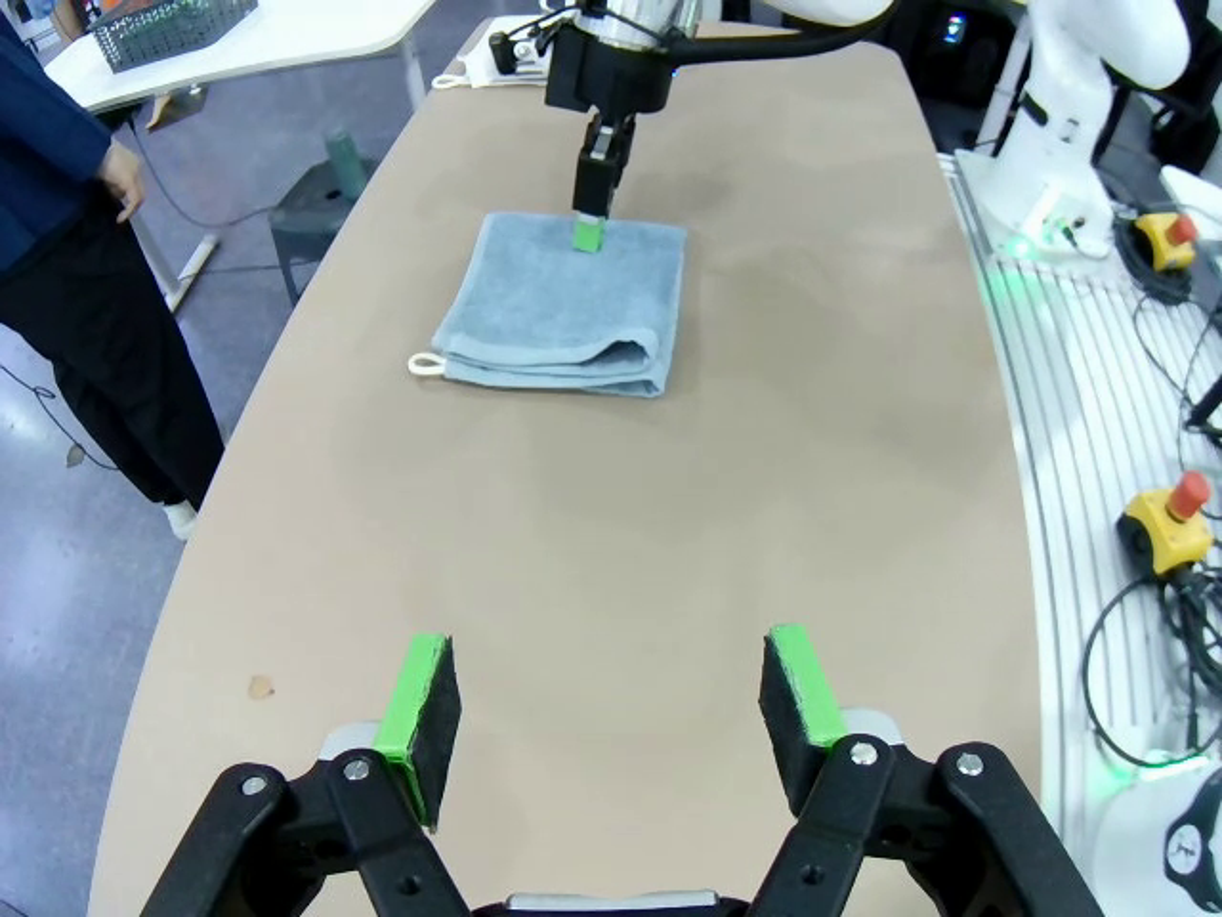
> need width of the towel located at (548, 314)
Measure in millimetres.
Roughly 180 millimetres
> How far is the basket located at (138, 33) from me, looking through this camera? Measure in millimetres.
Roughly 921 millimetres
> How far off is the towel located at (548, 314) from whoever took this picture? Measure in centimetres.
Roughly 53.5 centimetres
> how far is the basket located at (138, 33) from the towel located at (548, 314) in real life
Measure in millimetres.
Roughly 1197 millimetres
